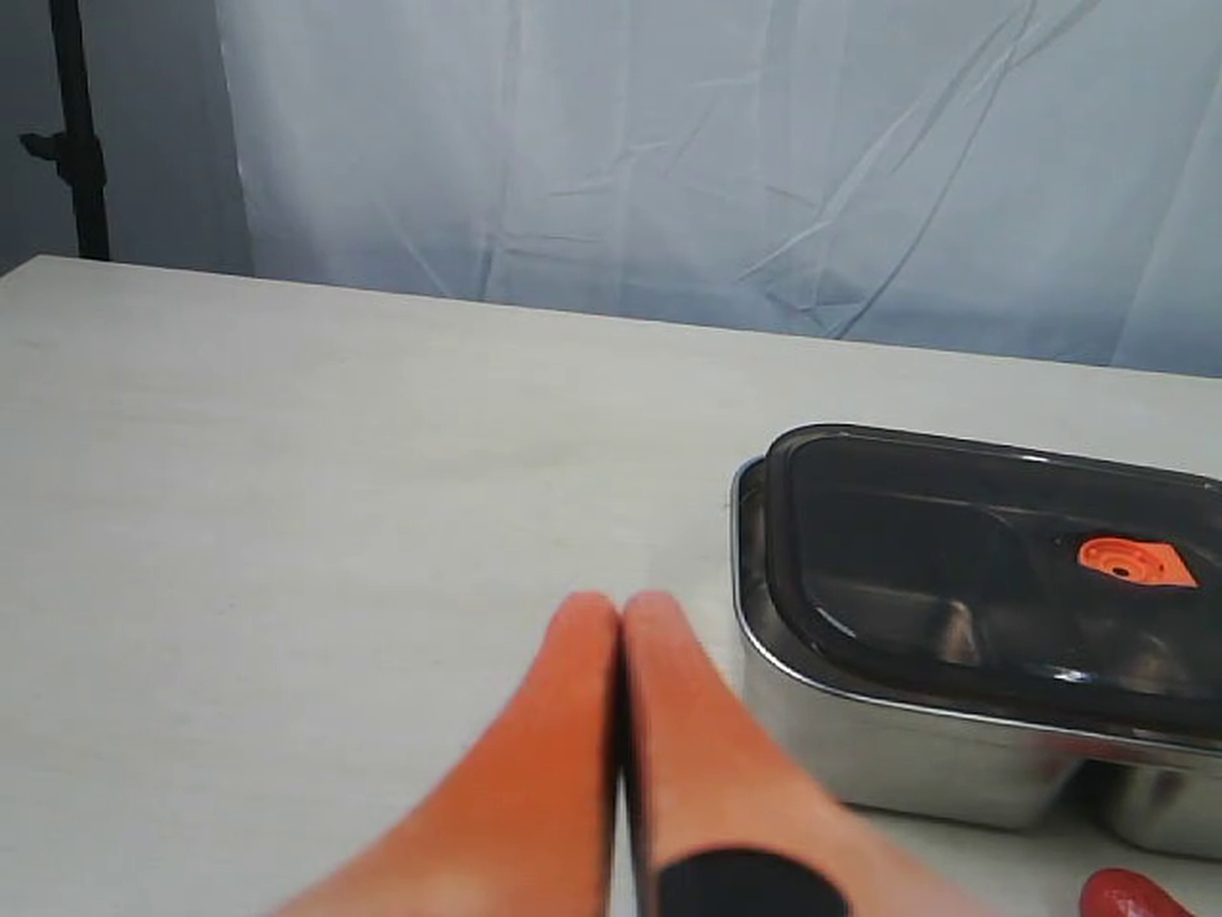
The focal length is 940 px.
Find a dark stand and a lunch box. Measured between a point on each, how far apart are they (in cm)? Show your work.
Dark stand: at (71, 132), depth: about 69.9 cm
Lunch box: at (896, 734), depth: about 30.2 cm
Difference in the image plane: about 57.7 cm
Depth difference = 69.9 - 30.2 = 39.7 cm
Total distance = sqrt(difference in the image plane^2 + depth difference^2) = sqrt(57.7^2 + 39.7^2) = 70.0 cm
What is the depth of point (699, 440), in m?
0.546
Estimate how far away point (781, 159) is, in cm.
68.9
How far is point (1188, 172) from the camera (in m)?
0.675
